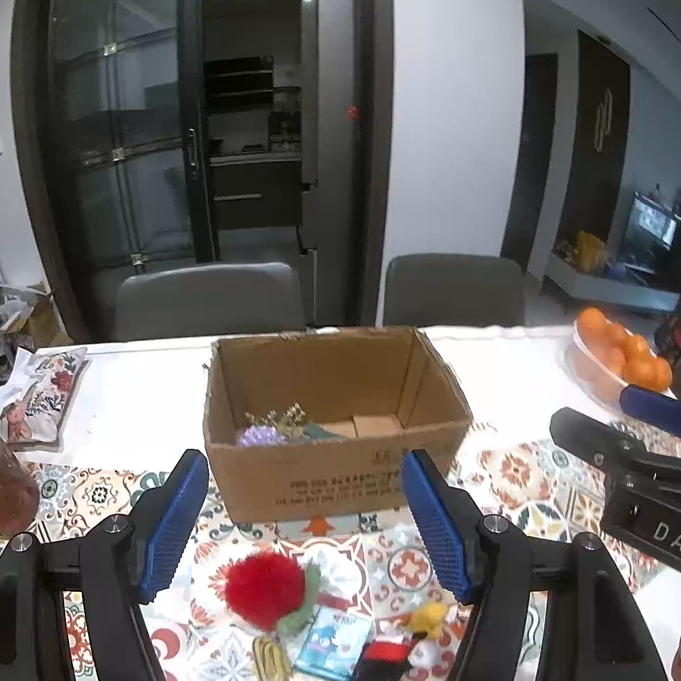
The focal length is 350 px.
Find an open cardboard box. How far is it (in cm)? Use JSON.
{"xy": [338, 479], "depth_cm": 30.4}
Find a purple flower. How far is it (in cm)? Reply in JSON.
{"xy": [261, 435], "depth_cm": 36.9}
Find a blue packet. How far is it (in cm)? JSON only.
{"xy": [333, 642], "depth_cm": 23.5}
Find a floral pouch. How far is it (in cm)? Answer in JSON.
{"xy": [42, 394], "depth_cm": 43.4}
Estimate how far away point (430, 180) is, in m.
1.188
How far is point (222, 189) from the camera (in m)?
2.872
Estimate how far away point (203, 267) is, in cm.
62.8
